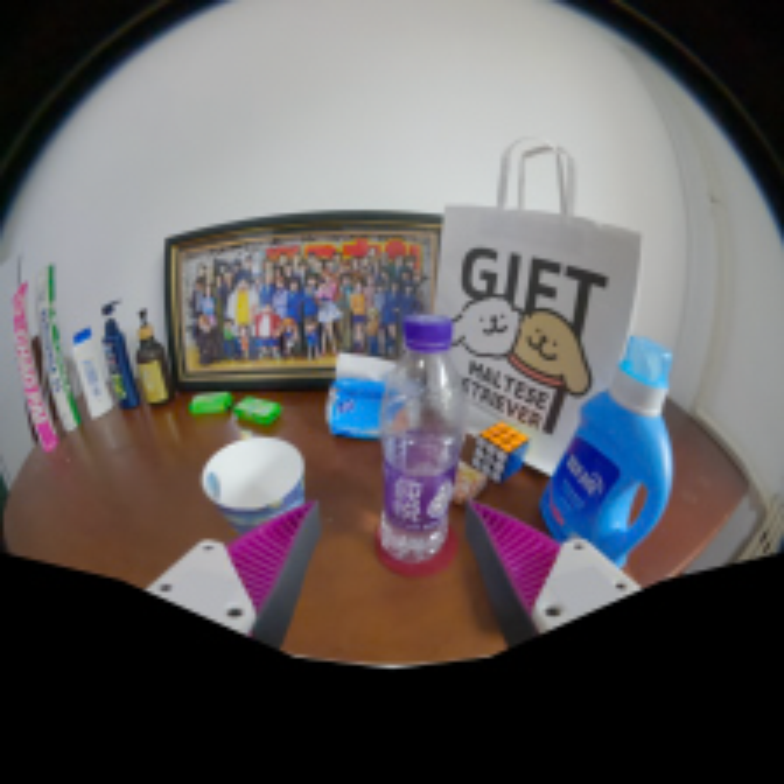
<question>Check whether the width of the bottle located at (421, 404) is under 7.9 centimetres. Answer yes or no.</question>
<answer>Yes</answer>
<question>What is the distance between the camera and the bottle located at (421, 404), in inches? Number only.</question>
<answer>7.8</answer>
